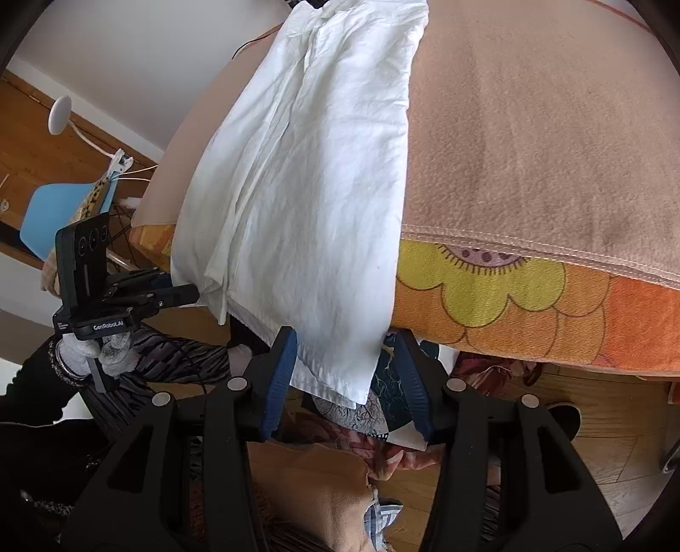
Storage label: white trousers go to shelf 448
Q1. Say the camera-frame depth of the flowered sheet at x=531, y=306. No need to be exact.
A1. About 0.09 meters

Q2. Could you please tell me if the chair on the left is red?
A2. No, it's blue.

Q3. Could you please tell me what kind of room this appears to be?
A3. A bedroom

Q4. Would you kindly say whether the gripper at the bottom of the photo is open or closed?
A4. The gripper is open.

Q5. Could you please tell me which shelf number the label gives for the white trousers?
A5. Shelf 448

